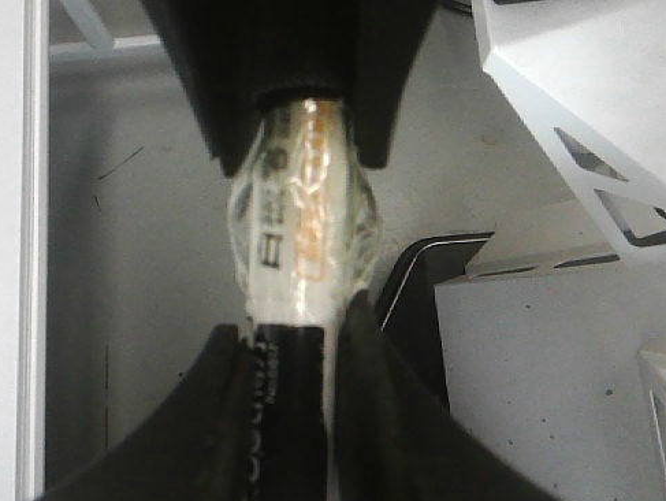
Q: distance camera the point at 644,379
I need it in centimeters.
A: Looks like 51.2 centimeters.
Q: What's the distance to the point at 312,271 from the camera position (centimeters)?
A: About 11.4 centimeters from the camera.
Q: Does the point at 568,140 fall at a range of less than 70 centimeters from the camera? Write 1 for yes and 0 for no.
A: 1
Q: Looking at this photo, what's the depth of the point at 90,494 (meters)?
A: Roughly 0.065 meters.
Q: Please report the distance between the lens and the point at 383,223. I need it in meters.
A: Maybe 1.130 meters.
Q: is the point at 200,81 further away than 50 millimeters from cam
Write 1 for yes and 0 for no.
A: 1
